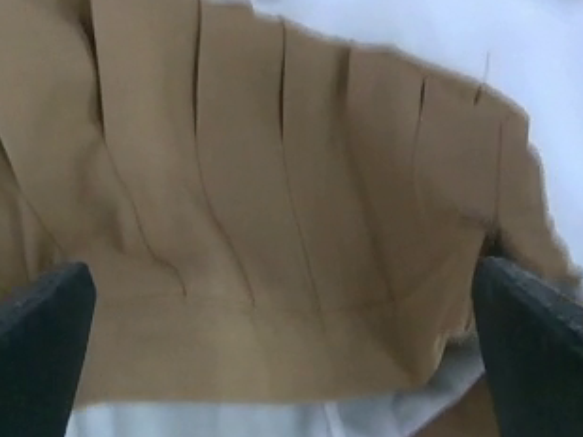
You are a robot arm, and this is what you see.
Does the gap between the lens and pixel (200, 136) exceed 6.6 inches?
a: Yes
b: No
a
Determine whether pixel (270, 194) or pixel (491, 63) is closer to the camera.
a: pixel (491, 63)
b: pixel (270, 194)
b
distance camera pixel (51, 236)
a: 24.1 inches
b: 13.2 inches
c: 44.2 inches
b
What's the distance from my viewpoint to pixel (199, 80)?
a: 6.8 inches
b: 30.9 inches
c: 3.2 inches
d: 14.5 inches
d
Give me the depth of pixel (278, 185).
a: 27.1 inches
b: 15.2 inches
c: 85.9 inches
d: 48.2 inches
b
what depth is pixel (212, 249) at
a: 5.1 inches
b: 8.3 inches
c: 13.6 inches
c
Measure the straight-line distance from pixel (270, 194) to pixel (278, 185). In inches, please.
0.3 inches
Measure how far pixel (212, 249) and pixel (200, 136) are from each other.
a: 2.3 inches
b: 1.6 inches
a
